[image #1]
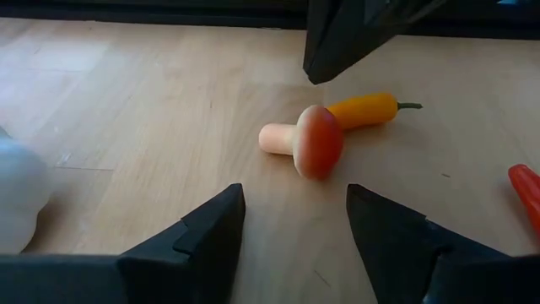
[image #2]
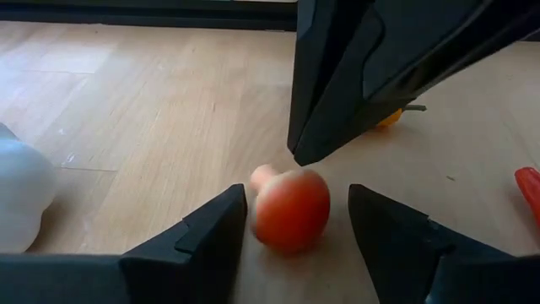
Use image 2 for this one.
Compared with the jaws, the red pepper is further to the right in the image.
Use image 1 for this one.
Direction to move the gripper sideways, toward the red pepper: right.
